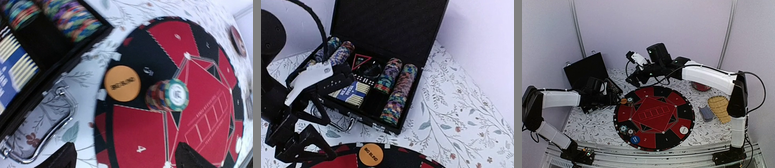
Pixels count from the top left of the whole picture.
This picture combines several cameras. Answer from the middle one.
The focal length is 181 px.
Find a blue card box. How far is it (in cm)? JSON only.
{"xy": [351, 93], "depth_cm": 40.8}
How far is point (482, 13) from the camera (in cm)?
41.3
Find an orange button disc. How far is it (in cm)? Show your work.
Pixel: (371, 154)
Edge pixels: (358, 154), (382, 154)
Apparent span = 382 - 358 = 24 px
Physical span: about 4.8 cm
Distance from the camera = focal length * physical span / apparent span = 181 * 4.8 / 24 = 36.2 cm
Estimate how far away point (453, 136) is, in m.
0.395
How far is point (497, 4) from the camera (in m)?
0.360
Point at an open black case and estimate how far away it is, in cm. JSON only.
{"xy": [380, 70], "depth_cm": 47.8}
